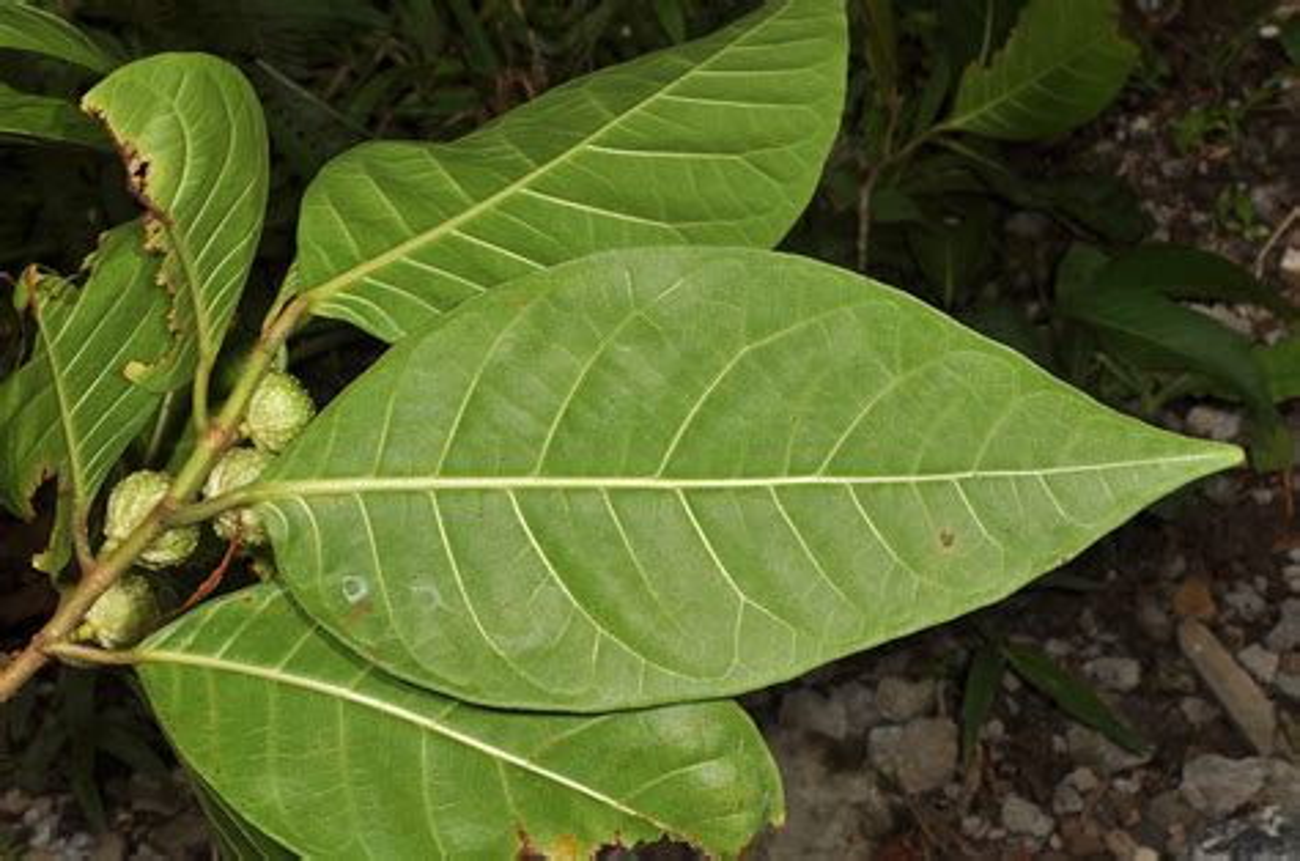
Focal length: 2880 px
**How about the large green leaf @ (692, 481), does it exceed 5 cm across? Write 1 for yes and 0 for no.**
1

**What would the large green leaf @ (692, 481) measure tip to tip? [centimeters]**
15.3 cm end to end.

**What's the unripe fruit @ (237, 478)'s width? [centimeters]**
I'd put it at 1.2 cm.

